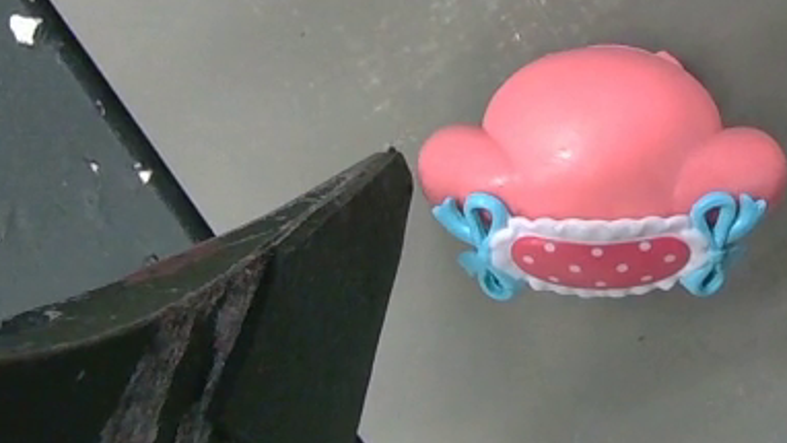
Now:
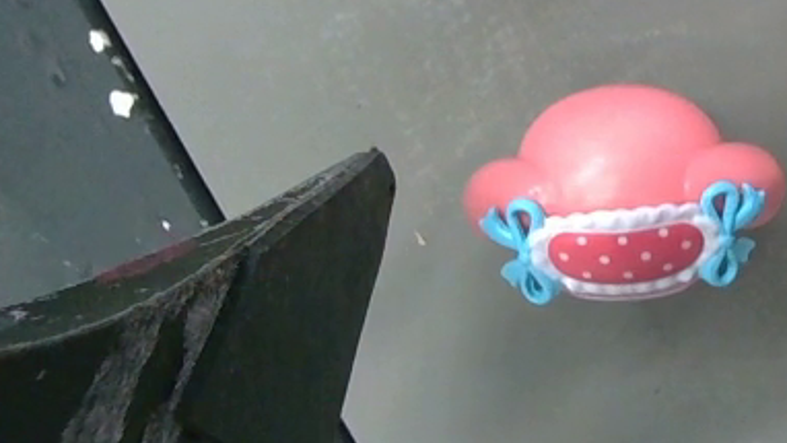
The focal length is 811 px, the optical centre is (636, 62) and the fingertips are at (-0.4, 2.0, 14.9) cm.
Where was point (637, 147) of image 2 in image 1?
[619, 141]
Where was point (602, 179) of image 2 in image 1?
[577, 179]
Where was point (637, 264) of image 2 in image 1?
[612, 275]
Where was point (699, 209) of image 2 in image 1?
[688, 222]
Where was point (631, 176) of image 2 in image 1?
[611, 178]
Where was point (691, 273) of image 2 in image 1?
[672, 281]
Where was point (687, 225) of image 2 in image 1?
[672, 239]
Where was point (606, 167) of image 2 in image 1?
[583, 165]
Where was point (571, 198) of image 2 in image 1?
[540, 198]
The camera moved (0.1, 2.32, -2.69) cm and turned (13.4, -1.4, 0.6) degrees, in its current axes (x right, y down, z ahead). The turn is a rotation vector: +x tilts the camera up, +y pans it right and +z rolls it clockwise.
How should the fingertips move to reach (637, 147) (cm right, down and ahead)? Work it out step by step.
Same point in image 1: (619, 141)
Lens distortion: small
Corrected for the turn = (619, 141) rotated by (-13.4, 1.4, -0.6) degrees = (640, 341)
Shift in y = 341 − 147 = 194 px
Pixels from centre = 341 − 62 = 279 px
Depth = (focal length × move down − pixels from centre × move ahead) ÷ shift = (811 × 2.32 − 279 × (-2.69)) ÷ 194 = (1881.52 − (-750.51)) ÷ 194 = 2632.03 ÷ 194 = 13.6 cm
Right of the camera = (x − centre x) × depth ÷ focal length = (637 − 636) × 13.6 ÷ 811 = 0.0 cm
Down from the camera = (y − centre y) × depth ÷ focal length = (147 − 62) × 13.6 ÷ 811 = 1.4 cm
Offset = (right, down, depth) − fingertips = (0.0, 1.4, 13.6) − (-0.4, 2.0, 14.9) = (0.4, -0.6, -1.3) cm
Between the fingers? maybe
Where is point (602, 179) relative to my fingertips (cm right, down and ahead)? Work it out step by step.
Same point in image 1: (577, 179)
Lens distortion: small
Corrected for the turn = (577, 179) rotated by (-13.4, 1.4, -0.6) degrees = (596, 383)
Shift in y = 383 − 179 = 204 px
Pixels from centre = 383 − 62 = 321 px
Depth = (focal length × move down − pixels from centre × move ahead) ÷ shift = (811 × 2.32 − 321 × (-2.69)) ÷ 204 = (1881.52 − (-863.49)) ÷ 204 = 2745.01 ÷ 204 = 13.5 cm
Right of the camera = (x − centre x) × depth ÷ focal length = (602 − 636) × 13.5 ÷ 811 = -0.6 cm
Down from the camera = (y − centre y) × depth ÷ focal length = (179 − 62) × 13.5 ÷ 811 = 1.9 cm
Offset = (right, down, depth) − fingertips = (-0.6, 1.9, 13.5) − (-0.4, 2.0, 14.9) = (-0.2, -0.1, -1.4) cm
Between the fingers? maybe
